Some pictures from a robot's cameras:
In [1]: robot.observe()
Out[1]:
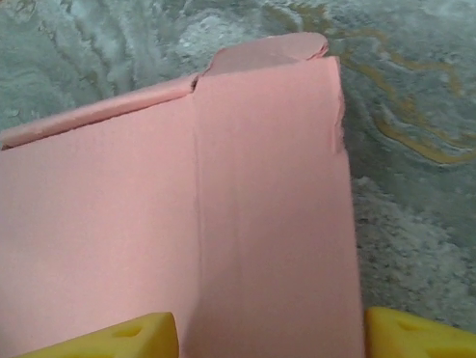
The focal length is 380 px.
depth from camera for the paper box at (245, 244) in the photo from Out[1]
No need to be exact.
10 centimeters

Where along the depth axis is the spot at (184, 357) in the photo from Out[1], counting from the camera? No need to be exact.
10 centimeters

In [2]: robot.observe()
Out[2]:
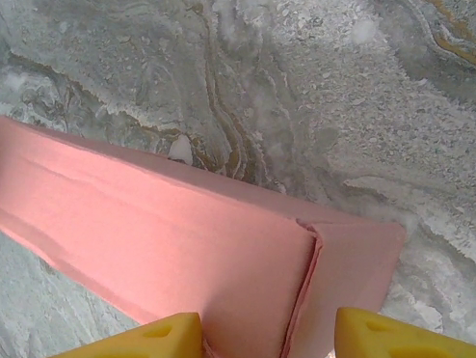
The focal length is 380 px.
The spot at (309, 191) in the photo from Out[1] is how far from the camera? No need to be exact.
9 centimeters

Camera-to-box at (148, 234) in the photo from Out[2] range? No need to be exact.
11 centimeters

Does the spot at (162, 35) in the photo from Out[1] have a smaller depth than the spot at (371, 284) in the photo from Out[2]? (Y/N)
N

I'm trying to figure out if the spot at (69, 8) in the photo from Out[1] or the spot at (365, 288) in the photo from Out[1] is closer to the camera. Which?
the spot at (365, 288) in the photo from Out[1]

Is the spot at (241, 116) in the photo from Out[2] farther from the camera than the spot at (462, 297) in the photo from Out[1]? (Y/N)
Y

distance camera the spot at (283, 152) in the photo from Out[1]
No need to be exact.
10 centimeters

